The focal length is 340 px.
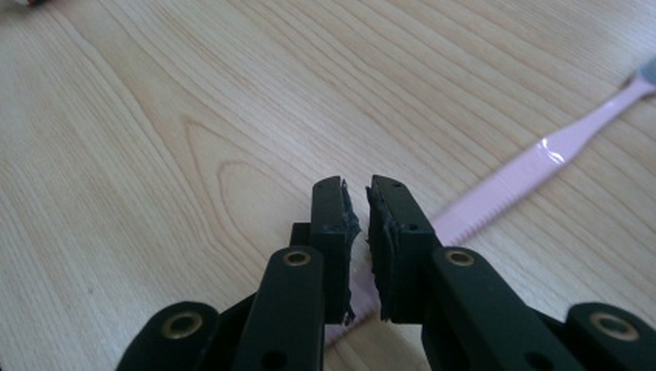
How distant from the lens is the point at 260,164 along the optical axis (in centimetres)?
13.5

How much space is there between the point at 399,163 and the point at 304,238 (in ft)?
0.200

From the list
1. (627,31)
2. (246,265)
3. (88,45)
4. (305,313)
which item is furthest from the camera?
(88,45)

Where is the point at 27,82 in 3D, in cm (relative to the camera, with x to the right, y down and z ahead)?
(-14.9, -5.2, 16.6)

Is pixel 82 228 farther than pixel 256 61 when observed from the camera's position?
No

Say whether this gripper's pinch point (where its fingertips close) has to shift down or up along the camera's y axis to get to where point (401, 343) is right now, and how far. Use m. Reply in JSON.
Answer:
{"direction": "down", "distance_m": 0.041}

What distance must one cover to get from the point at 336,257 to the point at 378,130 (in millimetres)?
74

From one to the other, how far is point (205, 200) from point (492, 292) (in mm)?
106

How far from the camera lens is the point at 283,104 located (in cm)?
14.6

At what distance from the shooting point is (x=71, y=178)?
0.141 meters

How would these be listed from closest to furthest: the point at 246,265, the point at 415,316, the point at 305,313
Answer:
the point at 305,313, the point at 415,316, the point at 246,265

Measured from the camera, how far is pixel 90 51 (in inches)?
6.71

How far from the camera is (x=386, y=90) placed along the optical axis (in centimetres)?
14.4

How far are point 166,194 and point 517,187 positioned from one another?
0.441ft

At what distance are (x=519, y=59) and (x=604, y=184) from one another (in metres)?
0.062

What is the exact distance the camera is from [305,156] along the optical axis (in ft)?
0.442

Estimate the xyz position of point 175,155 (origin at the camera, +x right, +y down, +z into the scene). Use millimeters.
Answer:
(-63, -13, 141)

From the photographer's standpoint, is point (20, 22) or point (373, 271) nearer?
point (373, 271)

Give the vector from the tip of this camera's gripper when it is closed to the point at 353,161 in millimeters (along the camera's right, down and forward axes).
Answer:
(2, -18, 20)

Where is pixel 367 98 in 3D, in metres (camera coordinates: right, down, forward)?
(0.017, -0.038, 0.143)

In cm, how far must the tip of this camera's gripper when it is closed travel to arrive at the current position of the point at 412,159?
3.5

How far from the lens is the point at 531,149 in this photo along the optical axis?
5.01 inches

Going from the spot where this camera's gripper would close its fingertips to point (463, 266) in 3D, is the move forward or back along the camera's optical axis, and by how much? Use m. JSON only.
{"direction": "back", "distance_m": 0.044}

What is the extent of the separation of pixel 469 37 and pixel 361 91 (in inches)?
2.24

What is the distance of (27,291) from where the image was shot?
0.123m

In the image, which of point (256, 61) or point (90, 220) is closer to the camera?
point (90, 220)

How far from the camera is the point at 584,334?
5.3 cm
